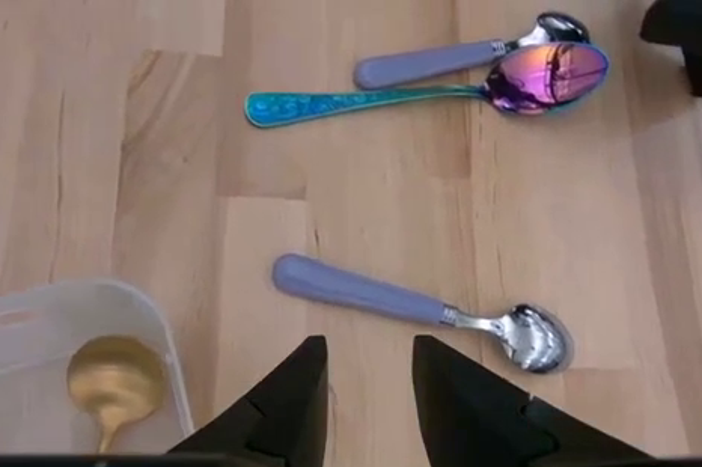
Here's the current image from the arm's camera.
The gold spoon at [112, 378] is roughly 3.5 cm across.
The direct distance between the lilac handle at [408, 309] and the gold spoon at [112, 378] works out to 13.7 cm.
